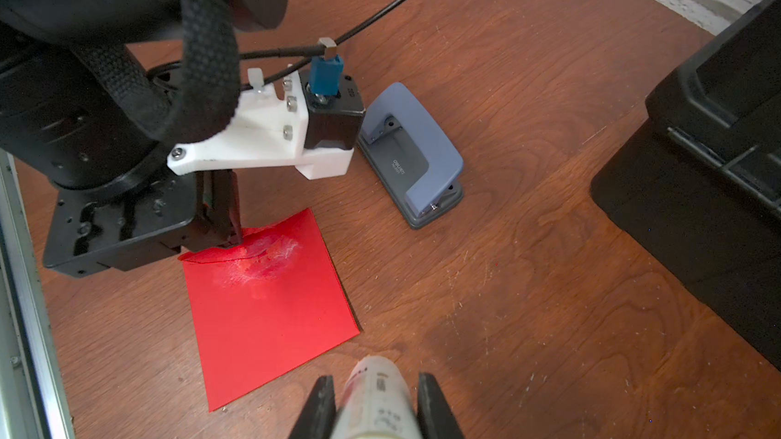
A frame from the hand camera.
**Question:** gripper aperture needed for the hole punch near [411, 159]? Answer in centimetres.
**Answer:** 6.9 centimetres

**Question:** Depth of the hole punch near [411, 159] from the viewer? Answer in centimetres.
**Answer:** 27.5 centimetres

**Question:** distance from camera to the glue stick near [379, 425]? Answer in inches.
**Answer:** 2.4 inches

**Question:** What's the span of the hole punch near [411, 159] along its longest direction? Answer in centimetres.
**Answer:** 10.9 centimetres

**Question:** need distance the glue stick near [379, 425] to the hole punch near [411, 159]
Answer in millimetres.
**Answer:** 233 millimetres

